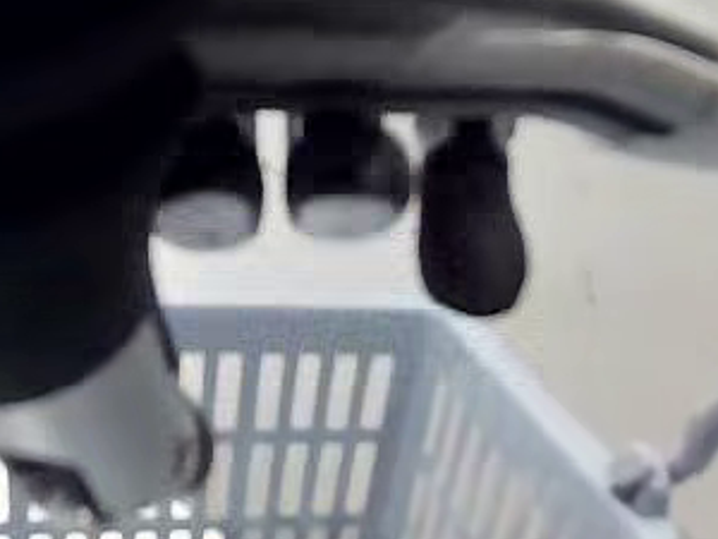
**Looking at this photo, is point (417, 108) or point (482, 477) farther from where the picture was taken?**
Point (482, 477)

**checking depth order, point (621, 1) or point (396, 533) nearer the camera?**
Point (621, 1)

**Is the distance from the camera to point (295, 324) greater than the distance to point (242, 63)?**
Yes

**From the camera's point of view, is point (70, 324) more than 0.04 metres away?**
Yes

